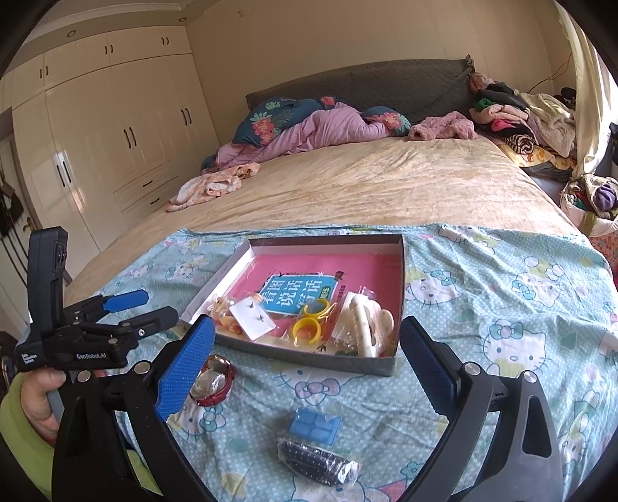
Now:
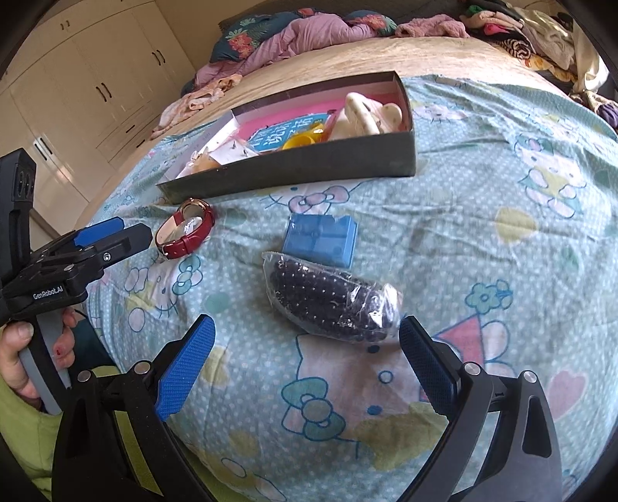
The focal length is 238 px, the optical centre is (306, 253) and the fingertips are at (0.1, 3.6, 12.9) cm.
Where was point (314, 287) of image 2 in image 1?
[308, 459]
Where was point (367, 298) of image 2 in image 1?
[338, 469]
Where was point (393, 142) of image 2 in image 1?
[378, 362]
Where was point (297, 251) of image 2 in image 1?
[299, 433]
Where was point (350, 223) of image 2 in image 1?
[336, 422]
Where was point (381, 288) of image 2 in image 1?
[348, 462]
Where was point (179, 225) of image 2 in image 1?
[205, 372]
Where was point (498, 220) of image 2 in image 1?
[441, 421]
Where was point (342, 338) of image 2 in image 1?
[321, 484]
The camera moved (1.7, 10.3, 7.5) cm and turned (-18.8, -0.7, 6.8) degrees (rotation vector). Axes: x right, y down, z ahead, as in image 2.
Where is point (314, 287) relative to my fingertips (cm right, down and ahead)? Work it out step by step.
In image 1: (308, 459)
Lens distortion: too large to triangulate
Depth by eye ≈ 12.2 cm
Right of the camera = (x − centre x) × depth ÷ focal length = (314 − 306) × 12.2 ÷ 238 = 0.4 cm
Down from the camera = (y − centre y) × depth ÷ focal length = (287 − 253) × 12.2 ÷ 238 = 1.7 cm
Offset = (right, down, depth) − fingertips = (0.4, 1.7, 12.2) − (0.1, 3.6, 12.9) = (0.3, -1.9, -0.7) cm
Between the fingers? no
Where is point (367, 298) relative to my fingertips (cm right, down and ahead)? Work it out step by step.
In image 1: (338, 469)
Lens distortion: too large to triangulate
Depth by eye ≈ 11.3 cm
Right of the camera = (x − centre x) × depth ÷ focal length = (367 − 306) × 11.3 ÷ 238 = 2.9 cm
Down from the camera = (y − centre y) × depth ÷ focal length = (298 − 253) × 11.3 ÷ 238 = 2.1 cm
Offset = (right, down, depth) − fingertips = (2.9, 2.1, 11.3) − (0.1, 3.6, 12.9) = (2.8, -1.5, -1.6) cm
Between the fingers? no
